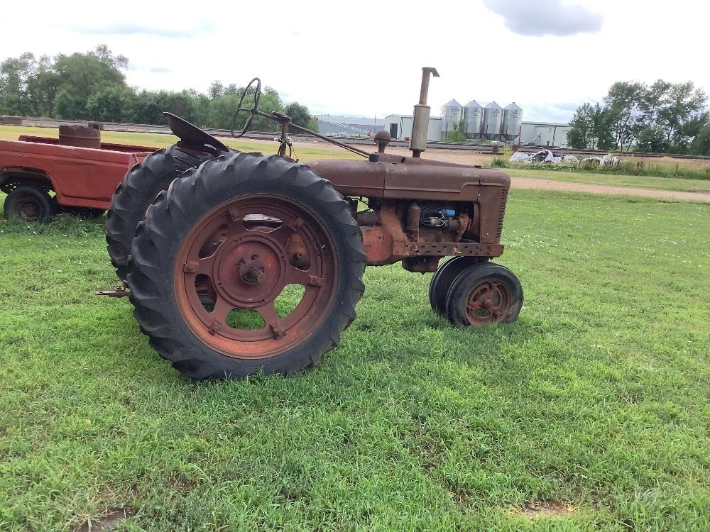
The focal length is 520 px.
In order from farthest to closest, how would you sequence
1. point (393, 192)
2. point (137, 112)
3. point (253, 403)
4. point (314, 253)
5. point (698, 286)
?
point (137, 112)
point (698, 286)
point (393, 192)
point (314, 253)
point (253, 403)

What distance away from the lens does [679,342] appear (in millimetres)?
4418

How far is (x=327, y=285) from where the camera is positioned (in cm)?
341

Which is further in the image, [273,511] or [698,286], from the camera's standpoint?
[698,286]

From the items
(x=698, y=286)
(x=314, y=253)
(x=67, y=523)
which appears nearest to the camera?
(x=67, y=523)

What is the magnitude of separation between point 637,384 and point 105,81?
83575mm

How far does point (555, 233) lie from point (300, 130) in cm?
787

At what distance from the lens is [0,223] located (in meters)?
7.28

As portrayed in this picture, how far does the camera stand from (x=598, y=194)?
60.8ft

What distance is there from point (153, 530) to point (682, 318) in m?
5.16

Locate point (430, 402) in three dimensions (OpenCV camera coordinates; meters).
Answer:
(0.44, 0.80, 3.03)

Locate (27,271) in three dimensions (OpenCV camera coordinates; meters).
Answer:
(-3.29, 0.05, 5.22)

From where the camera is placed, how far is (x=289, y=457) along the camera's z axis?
242 centimetres

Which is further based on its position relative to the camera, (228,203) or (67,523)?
(228,203)

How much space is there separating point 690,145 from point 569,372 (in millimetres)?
65910

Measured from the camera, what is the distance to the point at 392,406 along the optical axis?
9.70ft

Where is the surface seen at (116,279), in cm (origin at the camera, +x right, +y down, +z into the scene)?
(-241, 13, 527)

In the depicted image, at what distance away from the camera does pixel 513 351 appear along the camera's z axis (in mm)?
3914

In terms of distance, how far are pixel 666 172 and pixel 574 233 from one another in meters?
24.7

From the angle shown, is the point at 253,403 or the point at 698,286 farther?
the point at 698,286

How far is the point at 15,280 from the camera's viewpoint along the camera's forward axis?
4914mm

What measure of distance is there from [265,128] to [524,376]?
43.6 meters

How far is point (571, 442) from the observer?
8.91 feet
